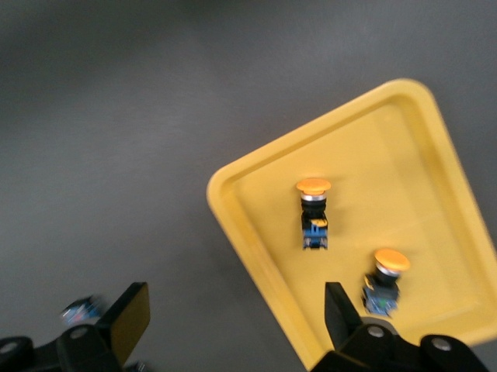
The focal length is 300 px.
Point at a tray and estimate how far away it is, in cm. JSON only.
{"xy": [256, 224], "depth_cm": 38.6}
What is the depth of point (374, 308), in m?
0.368
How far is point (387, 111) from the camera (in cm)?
33.3
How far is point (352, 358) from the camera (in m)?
0.087
